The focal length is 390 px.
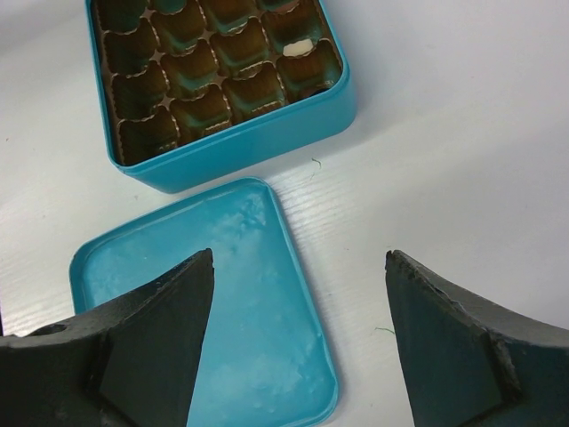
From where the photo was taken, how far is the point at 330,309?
27.5 cm

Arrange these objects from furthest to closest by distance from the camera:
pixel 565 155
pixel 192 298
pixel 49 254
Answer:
pixel 49 254 > pixel 565 155 > pixel 192 298

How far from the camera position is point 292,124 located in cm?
27.1

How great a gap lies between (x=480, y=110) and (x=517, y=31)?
7.2 centimetres

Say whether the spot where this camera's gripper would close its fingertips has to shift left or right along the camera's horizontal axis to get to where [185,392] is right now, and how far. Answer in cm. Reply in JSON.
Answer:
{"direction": "left", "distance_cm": 3.4}

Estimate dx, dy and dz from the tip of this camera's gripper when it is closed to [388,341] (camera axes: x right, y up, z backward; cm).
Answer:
(6.6, -7.0, -11.1)

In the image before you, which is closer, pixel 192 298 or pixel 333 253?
pixel 192 298

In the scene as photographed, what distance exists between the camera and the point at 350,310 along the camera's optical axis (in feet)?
0.889

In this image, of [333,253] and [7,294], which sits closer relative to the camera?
[333,253]

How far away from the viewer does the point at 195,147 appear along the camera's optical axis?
0.880 feet

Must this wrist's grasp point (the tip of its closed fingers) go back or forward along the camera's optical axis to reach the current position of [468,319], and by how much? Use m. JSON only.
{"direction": "back", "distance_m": 0.071}

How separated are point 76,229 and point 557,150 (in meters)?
0.389

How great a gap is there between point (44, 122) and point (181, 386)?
1.207 ft

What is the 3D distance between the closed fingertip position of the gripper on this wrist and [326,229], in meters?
0.142

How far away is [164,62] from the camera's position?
0.997ft

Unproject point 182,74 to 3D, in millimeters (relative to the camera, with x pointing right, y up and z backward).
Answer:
(-81, 111, -311)

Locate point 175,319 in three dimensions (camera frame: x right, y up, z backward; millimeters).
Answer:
(-29, -28, -104)

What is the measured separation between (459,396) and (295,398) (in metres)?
0.209

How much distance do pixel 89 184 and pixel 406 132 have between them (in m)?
0.278

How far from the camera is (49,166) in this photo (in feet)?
1.210

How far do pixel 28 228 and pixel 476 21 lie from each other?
0.423m

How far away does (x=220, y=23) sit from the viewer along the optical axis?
32.3cm

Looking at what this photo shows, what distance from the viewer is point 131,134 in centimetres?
29.9

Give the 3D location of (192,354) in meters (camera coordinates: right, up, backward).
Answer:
(-0.028, -0.044, -0.120)

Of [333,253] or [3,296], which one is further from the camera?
[3,296]

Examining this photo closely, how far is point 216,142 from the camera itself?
268mm

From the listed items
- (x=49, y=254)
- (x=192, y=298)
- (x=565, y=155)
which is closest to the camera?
(x=192, y=298)
